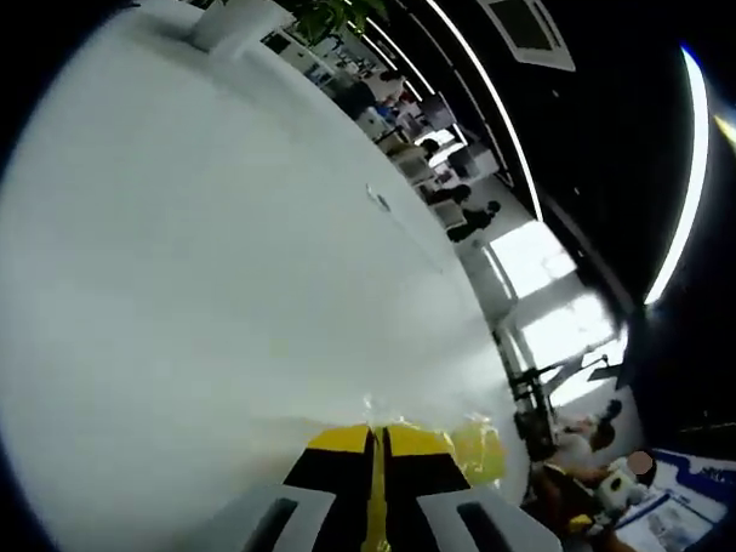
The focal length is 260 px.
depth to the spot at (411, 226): 584 millimetres
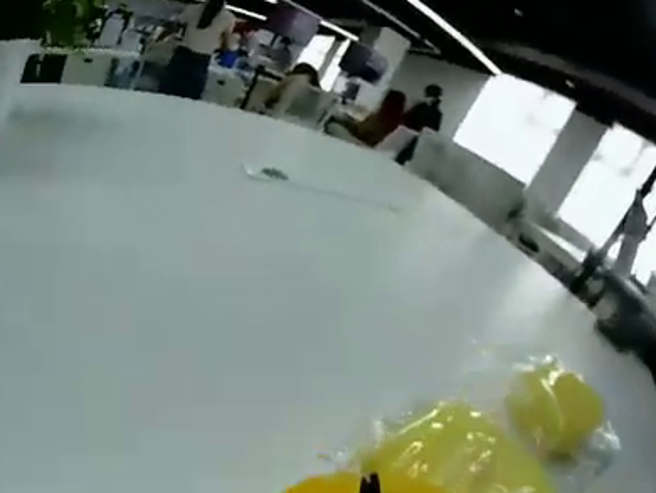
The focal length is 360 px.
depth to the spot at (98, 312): 164 millimetres
